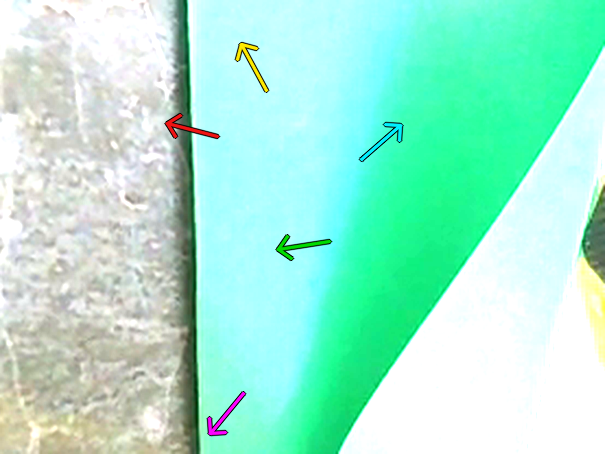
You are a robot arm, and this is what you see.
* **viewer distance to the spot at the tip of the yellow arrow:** 86 millimeters
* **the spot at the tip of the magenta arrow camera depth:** 90 millimeters
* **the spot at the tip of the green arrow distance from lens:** 92 millimeters
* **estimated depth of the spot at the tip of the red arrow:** 82 millimeters
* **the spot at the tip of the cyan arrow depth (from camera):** 103 millimeters
